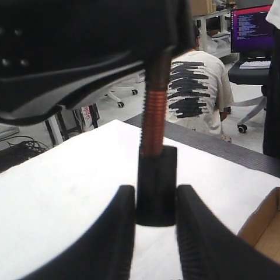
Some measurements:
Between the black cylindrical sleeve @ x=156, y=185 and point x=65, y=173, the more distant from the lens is point x=65, y=173.
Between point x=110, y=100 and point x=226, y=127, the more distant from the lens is point x=110, y=100.
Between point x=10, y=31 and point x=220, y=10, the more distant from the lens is point x=220, y=10.
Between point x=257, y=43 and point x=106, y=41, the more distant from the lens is point x=257, y=43.
